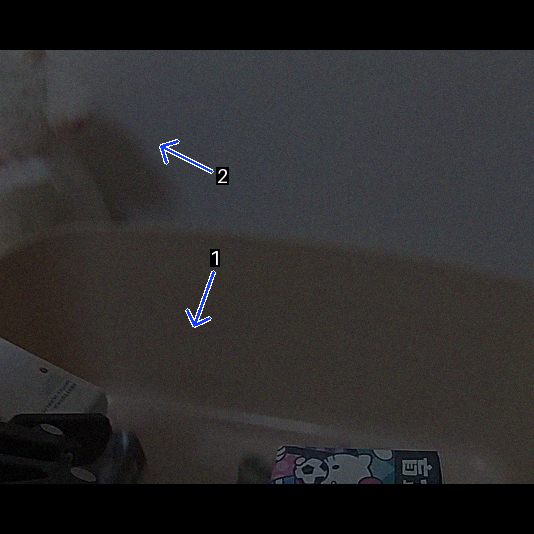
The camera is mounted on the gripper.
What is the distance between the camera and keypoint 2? 44.7 cm
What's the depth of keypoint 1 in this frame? 28.0 cm
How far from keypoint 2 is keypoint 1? 22.3 cm
